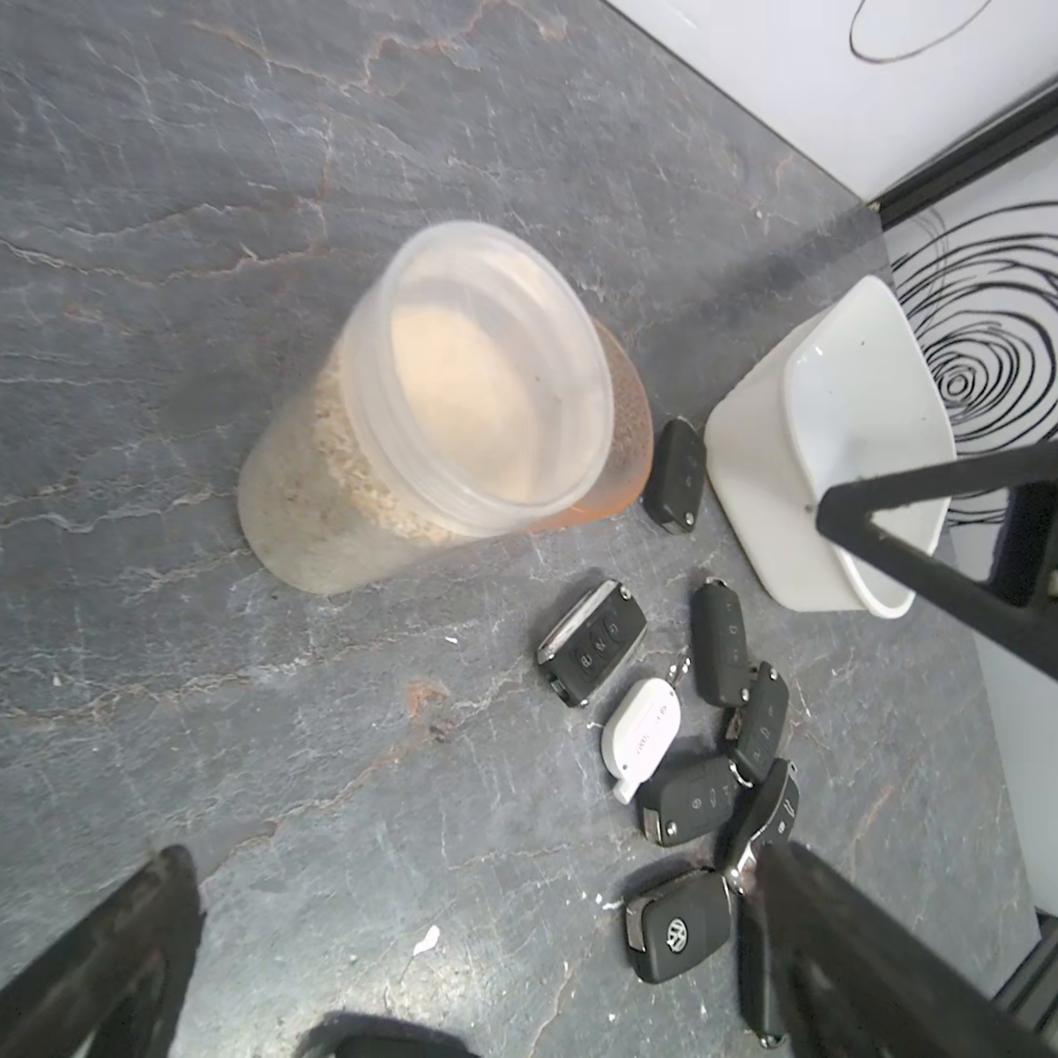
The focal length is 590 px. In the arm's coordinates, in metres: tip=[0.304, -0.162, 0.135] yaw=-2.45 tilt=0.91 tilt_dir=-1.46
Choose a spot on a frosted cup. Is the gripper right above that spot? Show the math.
Frosted cup: pixel (445, 435)
Spot straight below the gripper: (250, 782)
Error right in the image ~ -0.002 m
Error up in the image ~ 0.073 m
Image right, in the arm's axes = (cos(yaw), sin(yaw)) = (cos(-2.45), sin(-2.45)) = (-0.770, -0.638)
Image up, in the arm's axes = (-sin(yaw), cos(yaw)) = (0.638, -0.770)
Move = error right * image right + error up * image up = -0.002 * (-0.770, -0.638) + 0.073 * (0.638, -0.770) = (0.048, -0.055) m
New position = tip + move = (0.304, -0.162) + (0.048, -0.055) = (0.352, -0.217) m
Length of the move = sqrt(0.048**2 + (-0.055)**2) = 0.073 m
Lined up (within 0.02 m)? 0.073 >= 0.02, so no
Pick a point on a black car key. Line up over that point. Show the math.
Black car key: pixel (681, 916)
Spot straight below the gripper: (250, 782)
Error right in the image ~ 0.194 m
Error up in the image ~ -0.066 m
Image right, in the arm's axes = (cos(yaw), sin(yaw)) = (cos(-2.45), sin(-2.45)) = (-0.770, -0.638)
Image up, in the arm's axes = (-sin(yaw), cos(yaw)) = (0.638, -0.770)
Move = error right * image right + error up * image up = 0.194 * (-0.770, -0.638) + (-0.066) * (0.638, -0.770) = (-0.191, -0.073) m
New position = tip + move = (0.304, -0.162) + (-0.191, -0.073) = (0.113, -0.235) m
Length of the move = sqrt((-0.191)**2 + (-0.073)**2) = 0.204 m
Already lined up (within 0.02 m)? 0.204 >= 0.02, so no
